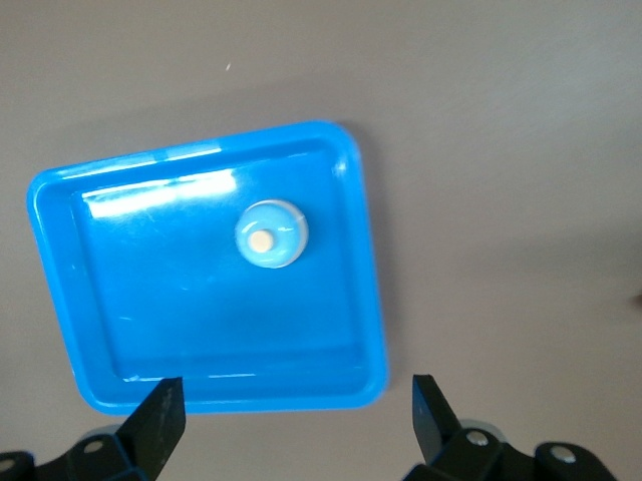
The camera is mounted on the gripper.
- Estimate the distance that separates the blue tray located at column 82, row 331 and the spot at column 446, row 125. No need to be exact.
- ~42 centimetres
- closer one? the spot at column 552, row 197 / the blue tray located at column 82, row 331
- the spot at column 552, row 197
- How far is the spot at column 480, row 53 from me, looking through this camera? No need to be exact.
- ~31 centimetres
